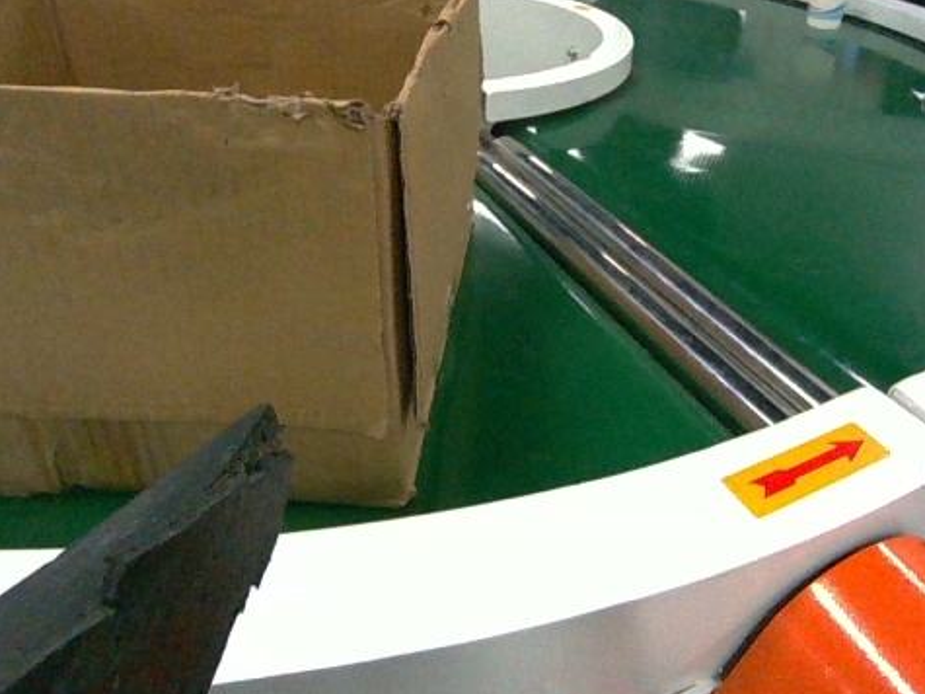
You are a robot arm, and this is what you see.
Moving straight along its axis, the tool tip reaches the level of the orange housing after 4.1 in.
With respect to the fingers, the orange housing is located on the right.
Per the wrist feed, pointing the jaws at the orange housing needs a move down.
